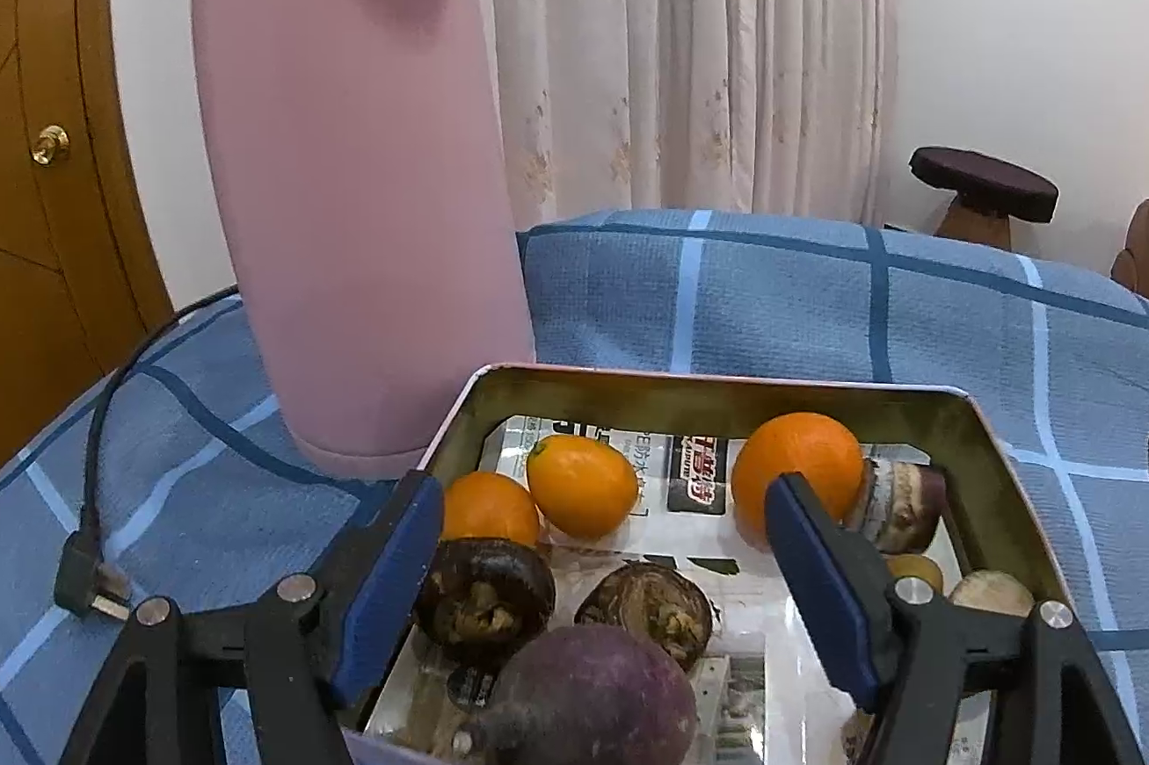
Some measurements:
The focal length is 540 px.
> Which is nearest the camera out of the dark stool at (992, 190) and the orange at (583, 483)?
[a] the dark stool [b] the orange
[b] the orange
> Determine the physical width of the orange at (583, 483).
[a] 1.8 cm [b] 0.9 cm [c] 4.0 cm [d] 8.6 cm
[c] 4.0 cm
